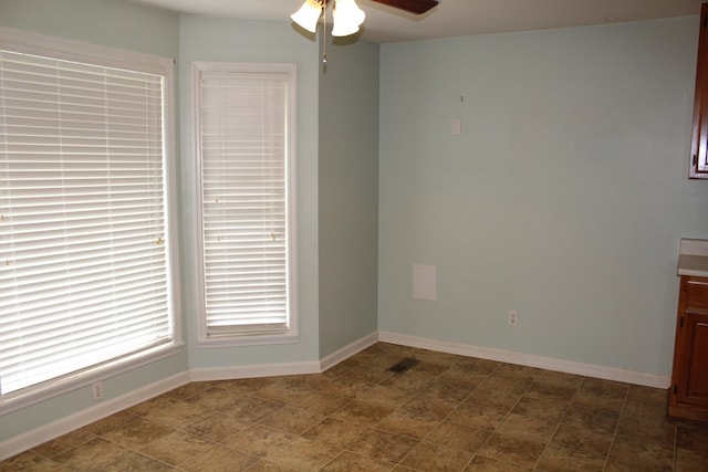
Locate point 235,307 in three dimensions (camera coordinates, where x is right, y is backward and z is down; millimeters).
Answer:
(-870, -4152, 526)

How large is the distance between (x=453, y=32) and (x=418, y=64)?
0.44 m

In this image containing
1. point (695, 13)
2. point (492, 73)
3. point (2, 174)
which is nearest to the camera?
point (2, 174)

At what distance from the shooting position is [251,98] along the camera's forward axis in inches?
157

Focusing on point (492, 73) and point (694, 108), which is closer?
point (694, 108)

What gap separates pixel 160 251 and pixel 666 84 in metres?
3.61

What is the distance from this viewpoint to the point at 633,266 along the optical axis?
405 cm

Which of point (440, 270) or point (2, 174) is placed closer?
point (2, 174)

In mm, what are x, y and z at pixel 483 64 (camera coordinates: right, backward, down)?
(1014, -4426, -1337)

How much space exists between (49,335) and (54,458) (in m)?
0.66

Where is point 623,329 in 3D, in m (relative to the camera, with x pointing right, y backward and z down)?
(1.96, -4.12, 0.68)

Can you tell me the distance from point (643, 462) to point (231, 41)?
11.8 ft

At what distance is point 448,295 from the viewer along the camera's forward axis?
478 cm

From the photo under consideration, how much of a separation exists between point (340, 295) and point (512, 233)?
1.45m

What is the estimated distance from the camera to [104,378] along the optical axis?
3.51m

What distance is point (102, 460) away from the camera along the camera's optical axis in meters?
3.04

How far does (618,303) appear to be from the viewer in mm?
4117

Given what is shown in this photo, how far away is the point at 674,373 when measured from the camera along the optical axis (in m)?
3.49

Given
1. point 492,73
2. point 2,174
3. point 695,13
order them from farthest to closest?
point 492,73 > point 695,13 > point 2,174

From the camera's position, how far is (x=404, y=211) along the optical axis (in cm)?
490

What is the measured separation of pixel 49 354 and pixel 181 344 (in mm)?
972

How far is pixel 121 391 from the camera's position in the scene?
3.64 meters

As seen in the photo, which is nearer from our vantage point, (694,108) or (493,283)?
(694,108)
